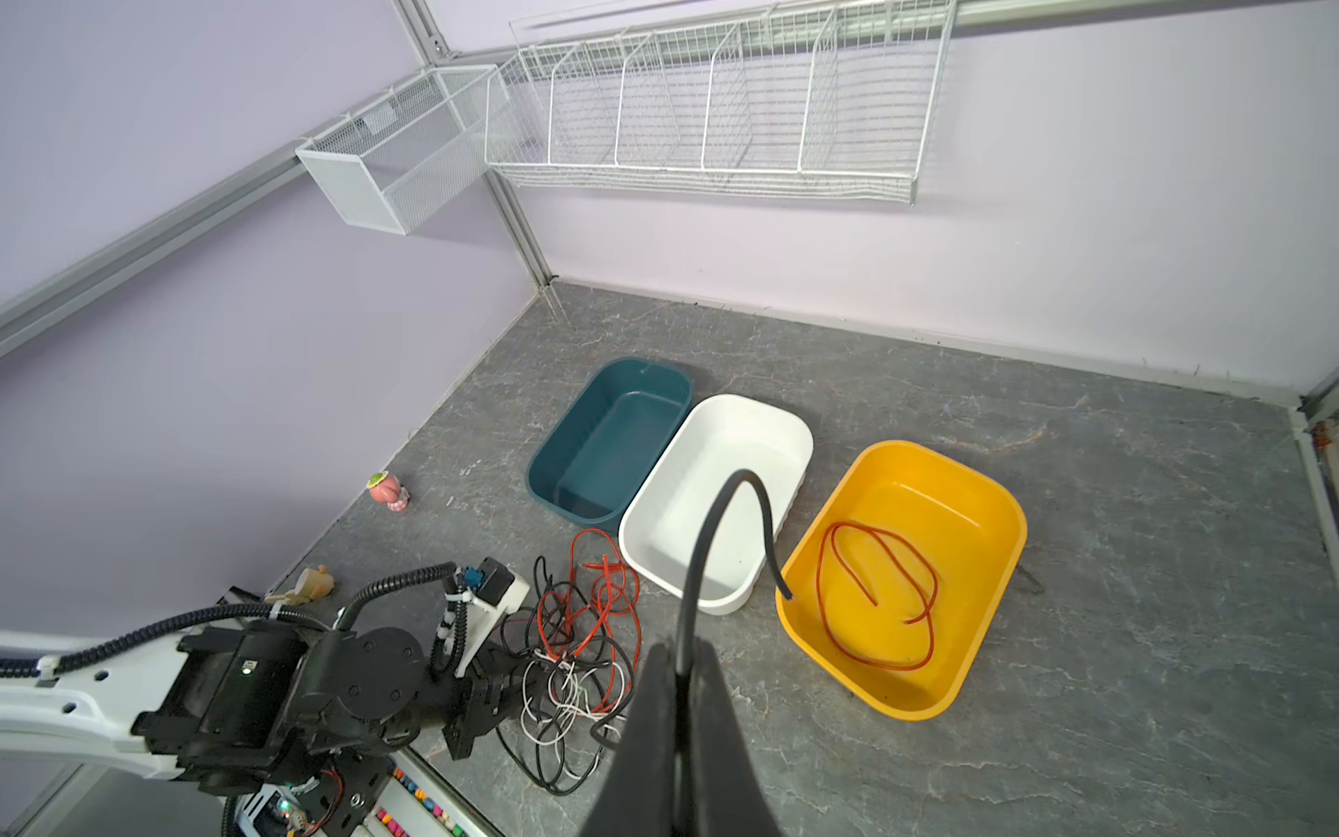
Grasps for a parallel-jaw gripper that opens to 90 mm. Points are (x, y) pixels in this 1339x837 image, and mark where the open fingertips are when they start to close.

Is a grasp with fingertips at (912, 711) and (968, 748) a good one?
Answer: No

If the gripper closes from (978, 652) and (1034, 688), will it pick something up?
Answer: No

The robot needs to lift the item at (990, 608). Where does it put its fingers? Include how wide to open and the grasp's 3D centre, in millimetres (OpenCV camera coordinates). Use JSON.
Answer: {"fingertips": [[950, 605], [997, 635]], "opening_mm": 41, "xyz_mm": [272, 187, 430]}

